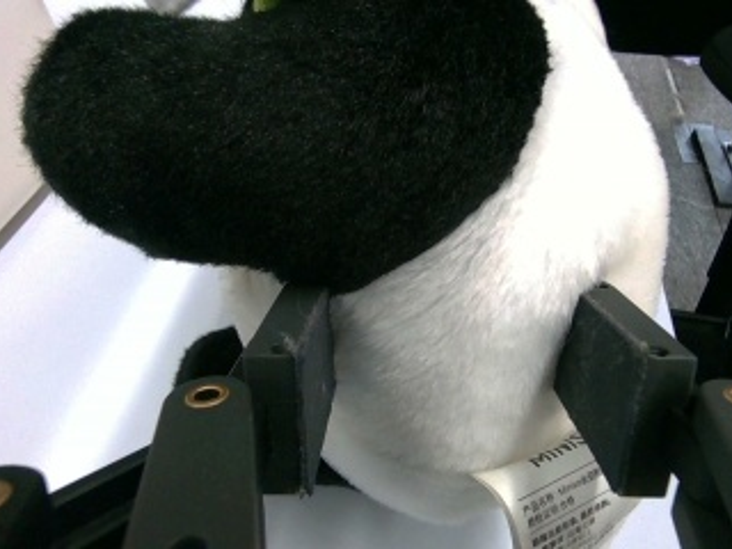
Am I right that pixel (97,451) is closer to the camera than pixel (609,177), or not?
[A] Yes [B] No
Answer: [B] No
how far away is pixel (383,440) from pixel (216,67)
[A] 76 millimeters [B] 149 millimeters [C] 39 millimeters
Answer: [A] 76 millimeters
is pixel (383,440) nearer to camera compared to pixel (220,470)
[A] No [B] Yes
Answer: [A] No
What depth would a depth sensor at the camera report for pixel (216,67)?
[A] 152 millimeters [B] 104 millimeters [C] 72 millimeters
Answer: [C] 72 millimeters
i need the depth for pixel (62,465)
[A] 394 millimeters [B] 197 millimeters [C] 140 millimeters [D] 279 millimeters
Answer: [B] 197 millimeters
